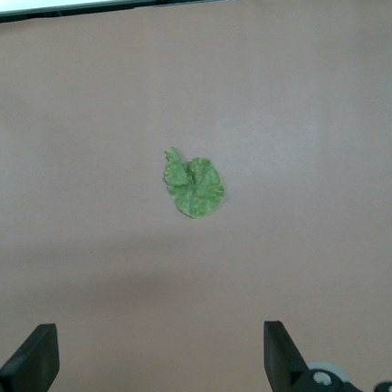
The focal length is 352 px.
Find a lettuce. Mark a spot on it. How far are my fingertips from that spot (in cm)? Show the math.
Where the fingertips would meet: at (162, 327), depth ~ 16.4 cm
Lettuce: at (196, 186), depth ~ 69.0 cm
Forward = object depth - fingertip depth = 69.0 - 16.4 = 52.6 cm
Right of the fingertips ~ 3.2 cm
Down from the fingertips ~ -8.7 cm
Total distance = sqrt(forward**2 + right**2 + down**2) = sqrt(52.6**2 + 3.2**2 + (-8.7)**2) = 53.4 cm
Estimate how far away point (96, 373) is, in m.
0.713
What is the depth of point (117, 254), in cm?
70.2
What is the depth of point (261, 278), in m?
0.694
